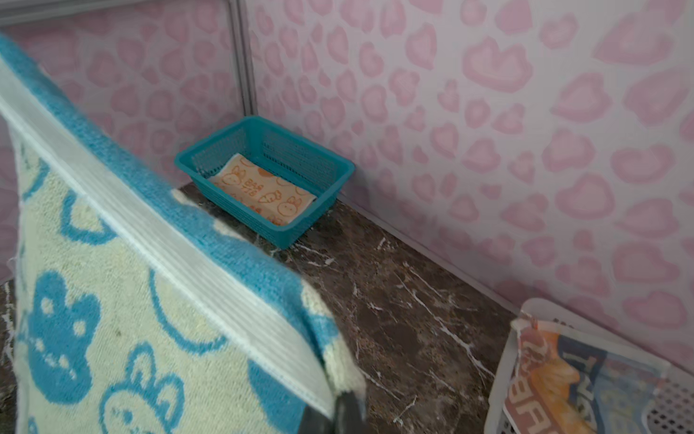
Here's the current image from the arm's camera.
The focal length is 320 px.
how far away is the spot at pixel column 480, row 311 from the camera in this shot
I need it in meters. About 0.629 m.
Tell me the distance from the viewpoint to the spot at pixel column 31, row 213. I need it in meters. Close to 0.144 m.
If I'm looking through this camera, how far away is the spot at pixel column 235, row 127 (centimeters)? That's 80.8 cm.
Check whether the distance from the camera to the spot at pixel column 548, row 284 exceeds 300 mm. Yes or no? Yes
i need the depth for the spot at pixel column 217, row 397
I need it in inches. Looks like 4.5 in.
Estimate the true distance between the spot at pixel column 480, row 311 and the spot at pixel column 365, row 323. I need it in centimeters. 22.7 cm
